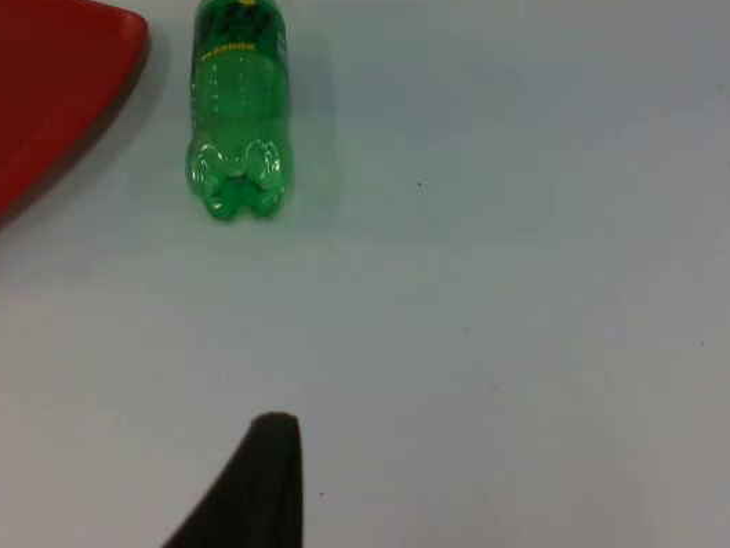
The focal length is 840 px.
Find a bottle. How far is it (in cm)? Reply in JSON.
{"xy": [239, 160], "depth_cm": 47.7}
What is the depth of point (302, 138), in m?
0.561
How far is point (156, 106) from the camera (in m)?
0.583
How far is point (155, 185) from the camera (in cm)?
53.4
